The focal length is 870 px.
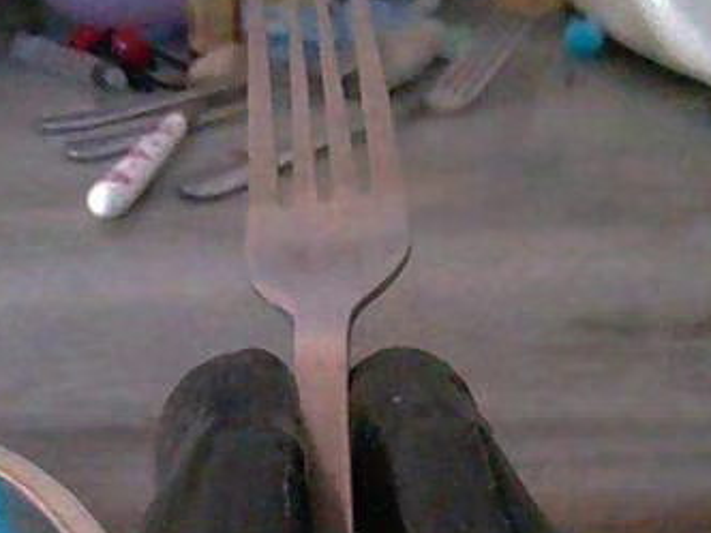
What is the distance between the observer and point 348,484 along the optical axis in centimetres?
8.4

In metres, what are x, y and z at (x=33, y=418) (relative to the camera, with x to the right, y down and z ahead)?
(-0.072, 0.034, 0.185)

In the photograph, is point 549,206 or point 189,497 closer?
point 189,497

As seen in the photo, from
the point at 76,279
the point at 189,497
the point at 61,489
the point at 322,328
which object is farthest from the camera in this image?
the point at 76,279

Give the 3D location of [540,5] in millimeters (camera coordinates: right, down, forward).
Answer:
(104, -148, 526)

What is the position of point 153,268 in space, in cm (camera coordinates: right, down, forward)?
(-5.9, 0.1, 24.7)

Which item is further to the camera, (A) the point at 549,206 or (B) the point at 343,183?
(A) the point at 549,206

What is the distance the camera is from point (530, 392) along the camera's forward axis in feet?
0.647

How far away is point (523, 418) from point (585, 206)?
11.9 cm

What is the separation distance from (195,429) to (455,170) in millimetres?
251

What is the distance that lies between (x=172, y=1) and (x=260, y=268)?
34.6cm

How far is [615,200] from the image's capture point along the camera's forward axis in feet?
0.964

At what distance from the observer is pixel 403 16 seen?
0.475 m

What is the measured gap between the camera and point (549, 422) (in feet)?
0.615

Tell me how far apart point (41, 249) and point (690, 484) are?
187 millimetres

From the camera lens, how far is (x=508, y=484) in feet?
0.235

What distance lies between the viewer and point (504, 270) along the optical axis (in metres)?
0.248

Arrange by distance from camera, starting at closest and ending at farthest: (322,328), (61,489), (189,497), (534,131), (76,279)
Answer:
(189,497)
(322,328)
(61,489)
(76,279)
(534,131)

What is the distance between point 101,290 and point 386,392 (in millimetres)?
168

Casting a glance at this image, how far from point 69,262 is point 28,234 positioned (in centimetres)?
2.6

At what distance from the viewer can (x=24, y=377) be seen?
0.653 ft

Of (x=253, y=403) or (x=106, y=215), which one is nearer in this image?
(x=253, y=403)

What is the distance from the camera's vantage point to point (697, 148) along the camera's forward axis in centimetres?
33.5
